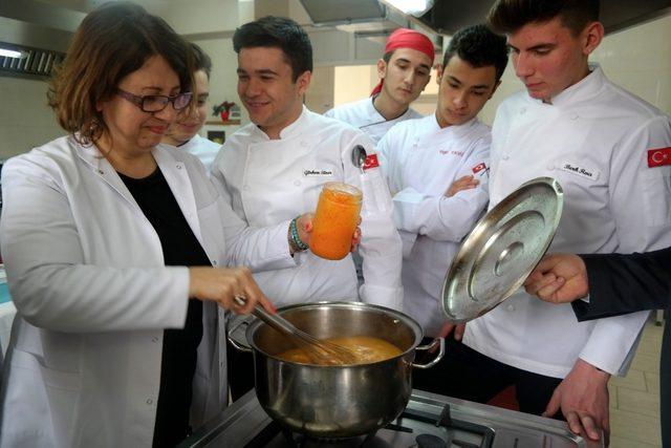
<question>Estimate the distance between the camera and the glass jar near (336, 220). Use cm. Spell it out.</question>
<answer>One hundred thirty-seven centimetres</answer>
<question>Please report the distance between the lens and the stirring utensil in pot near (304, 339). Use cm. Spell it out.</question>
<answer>One hundred seventeen centimetres</answer>
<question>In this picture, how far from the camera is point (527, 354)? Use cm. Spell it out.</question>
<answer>One hundred fifty-five centimetres</answer>
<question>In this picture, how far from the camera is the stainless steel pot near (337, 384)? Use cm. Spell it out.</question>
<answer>One hundred three centimetres</answer>
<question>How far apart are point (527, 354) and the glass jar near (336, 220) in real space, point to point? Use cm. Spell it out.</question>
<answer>Fifty-six centimetres</answer>
